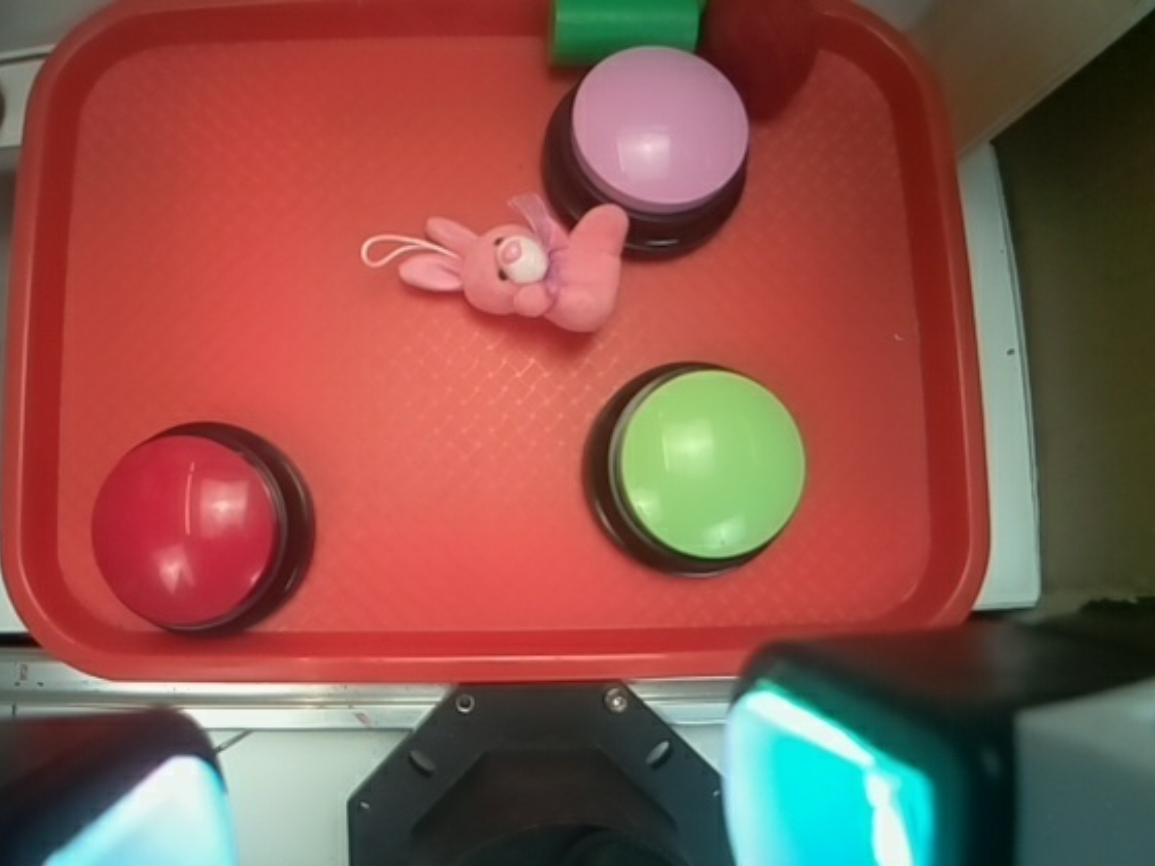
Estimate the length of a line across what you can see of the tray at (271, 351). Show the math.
True span ≈ 40.5 cm
Opposite edges: (9, 341), (974, 341)
Apparent span = 974 − 9 = 965 px
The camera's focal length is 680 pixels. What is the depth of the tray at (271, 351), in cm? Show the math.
Depth = focal length × true span / apparent span = 680 × 40.5 / 965 = 28.5 cm
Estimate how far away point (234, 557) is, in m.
0.246
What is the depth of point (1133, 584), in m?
0.251
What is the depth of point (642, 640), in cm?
27.8
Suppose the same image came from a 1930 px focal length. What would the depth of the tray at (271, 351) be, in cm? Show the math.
Depth = focal length × true span / apparent span = 1930 × 40.5 / 965 = 81.0 cm
